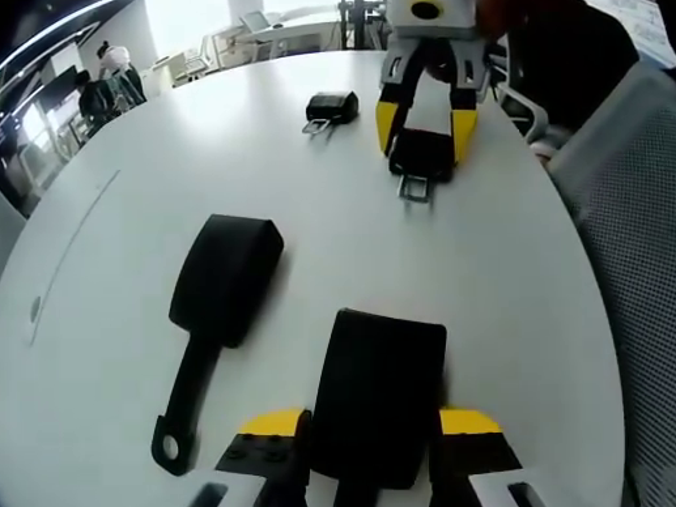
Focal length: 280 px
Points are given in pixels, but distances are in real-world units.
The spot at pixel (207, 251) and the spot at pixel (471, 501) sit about 15.9 centimeters from each other.
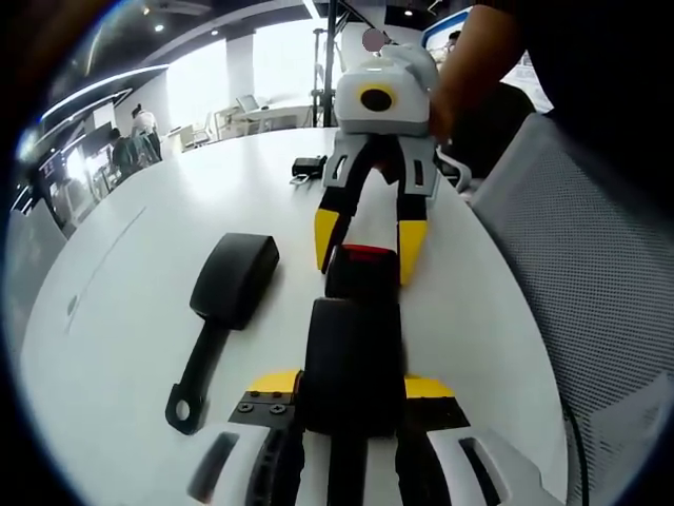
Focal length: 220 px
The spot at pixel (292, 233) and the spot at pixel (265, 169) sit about 20.5 centimeters from each other.
